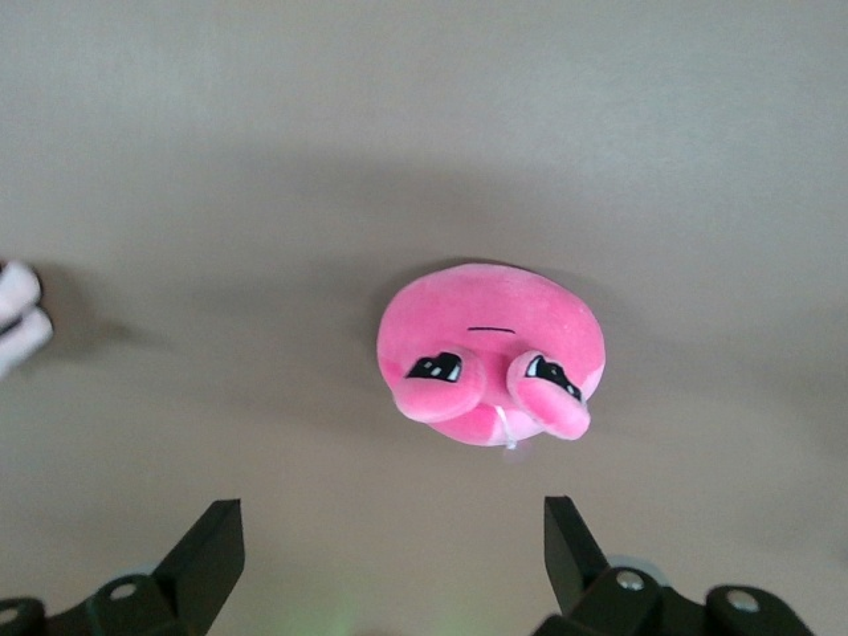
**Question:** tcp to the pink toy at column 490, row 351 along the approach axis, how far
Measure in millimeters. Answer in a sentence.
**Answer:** Along the tool axis, the pink toy at column 490, row 351 sits beyond the tool tip by 203 millimeters.

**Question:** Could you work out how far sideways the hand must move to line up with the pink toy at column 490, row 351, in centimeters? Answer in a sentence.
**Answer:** Measured sideways from the fingers, the position of the pink toy at column 490, row 351 is 5.8 centimeters right.

